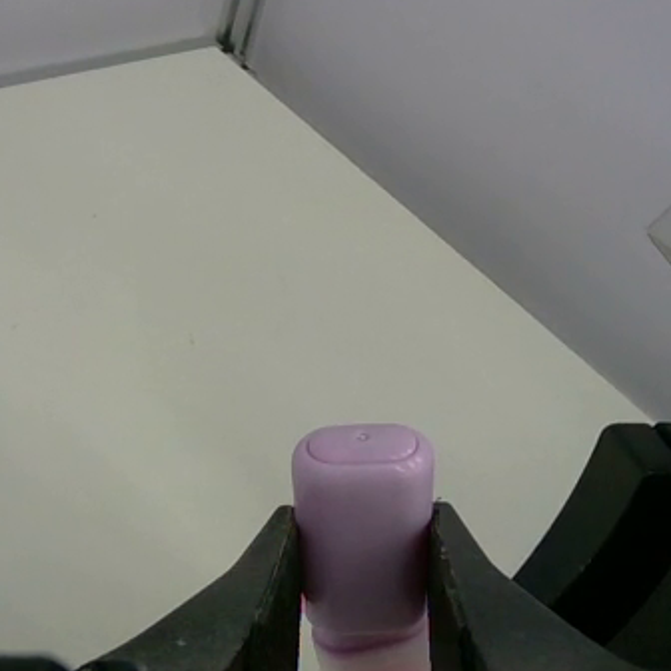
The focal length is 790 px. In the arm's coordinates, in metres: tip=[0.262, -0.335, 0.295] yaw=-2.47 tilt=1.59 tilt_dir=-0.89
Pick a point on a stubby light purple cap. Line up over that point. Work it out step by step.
Stubby light purple cap: pixel (362, 476)
Going straight down, the gripper lands at: (361, 522)
Offset right in the image ≈ -0.008 m
Offset up in the image ≈ -0.007 m, after correcting for the viewing angle (in raw pixels, the point is above the landing spot)
Image right, in the arm's axes = (cos(yaw), sin(yaw)) = (cos(-2.47), sin(-2.47)) = (-0.783, -0.622)
Image up, in the arm's axes = (-sin(yaw), cos(yaw)) = (0.622, -0.783)
Move = offset right * image right + offset up * image up = -0.008 * (-0.783, -0.622) + (-0.007) * (0.622, -0.783) = (0.002, 0.010) m
Target = tip + move = (0.262, -0.335) + (0.002, 0.010) = (0.264, -0.325) m
Distance to move = sqrt(0.002^2 + 0.010^2) = 0.010 m
Lined up to begin with (within 0.02 m)? 0.010 < 0.02, so yes
